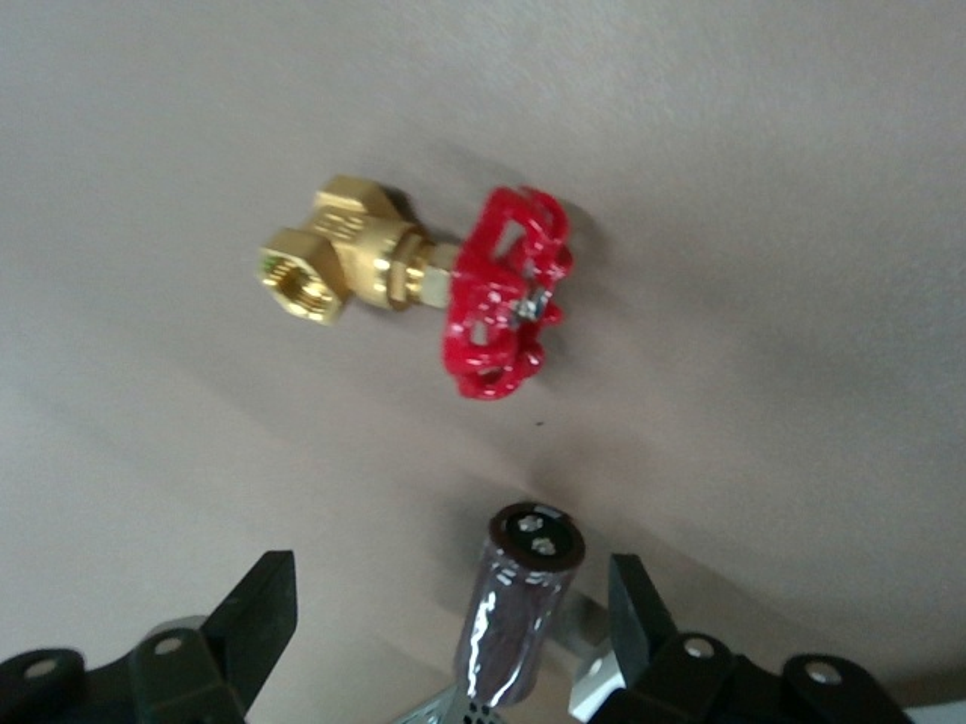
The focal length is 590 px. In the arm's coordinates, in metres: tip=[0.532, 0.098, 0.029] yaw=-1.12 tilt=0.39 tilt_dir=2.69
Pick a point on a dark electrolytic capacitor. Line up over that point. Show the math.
Dark electrolytic capacitor: at (521, 604)
Spot straight below the gripper: (488, 521)
Offset right in the image ≈ 0.018 m
Offset up in the image ≈ -0.006 m
Image right, in the arm's axes = (cos(yaw), sin(yaw)) = (cos(-1.12), sin(-1.12)) = (0.436, -0.900)
Image up, in the arm's axes = (-sin(yaw), cos(yaw)) = (0.900, 0.436)
Move = offset right × image right + offset up × image up = 0.018 × (0.436, -0.900) + (-0.006) × (0.900, 0.436) = (0.002, -0.019) m
New position = tip + move = (0.532, 0.098) + (0.002, -0.019) = (0.534, 0.079) m
Length of the move = √(0.002² + (-0.019)²) = 0.019 m
Lined up before moving (within 0.02 m)? 0.019 < 0.02, so yes
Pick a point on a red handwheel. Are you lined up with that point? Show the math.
Red handwheel: at (498, 294)
Spot straight below the gripper: (488, 521)
Offset right in the image ≈ 0.019 m
Offset up in the image ≈ 0.087 m
Image right, in the arm's axes = (cos(yaw), sin(yaw)) = (cos(-1.12), sin(-1.12)) = (0.436, -0.900)
Image up, in the arm's axes = (-sin(yaw), cos(yaw)) = (0.900, 0.436)
Move = offset right × image right + offset up × image up = 0.019 × (0.436, -0.900) + 0.087 × (0.900, 0.436) = (0.087, 0.021) m
New position = tip + move = (0.532, 0.098) + (0.087, 0.021) = (0.619, 0.119) m
Length of the move = √(0.087² + 0.021²) = 0.089 m
Lined up (within 0.02 m)? 0.089 ≥ 0.02, so no
